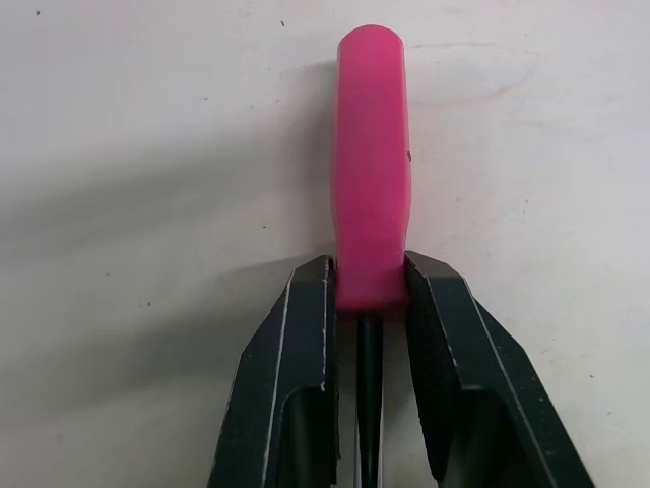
Relative to the camera, is the surface at (628, 451) nearer than the surface at (549, 171)? Write 1 for yes and 0 for no. -> 1
Calculate the distance from the surface at (595, 404) to the surface at (284, 80). Roughly is fine. -> ~12cm
Can you estimate how far the surface at (121, 342) is from the surface at (370, 466)? Roughly is fine. -> ~7cm
the camera and the surface at (284, 80) less than 20cm apart? Write 1 for yes and 0 for no. -> 1
which one is more distant the surface at (370, 466) or the surface at (121, 342) -> the surface at (121, 342)
